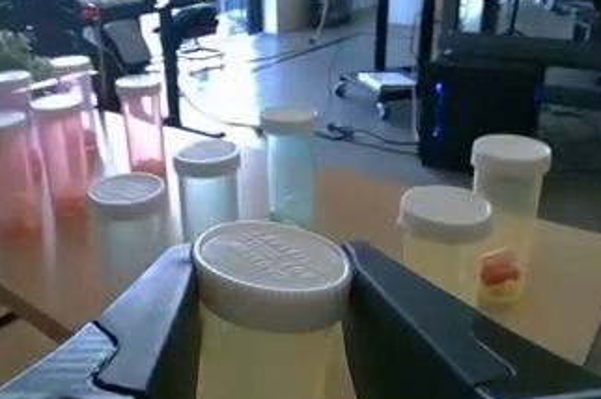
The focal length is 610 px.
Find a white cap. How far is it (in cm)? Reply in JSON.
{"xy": [443, 217], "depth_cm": 17.7}
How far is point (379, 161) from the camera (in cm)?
284.4
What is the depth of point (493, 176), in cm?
21.9
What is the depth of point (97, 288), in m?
0.263
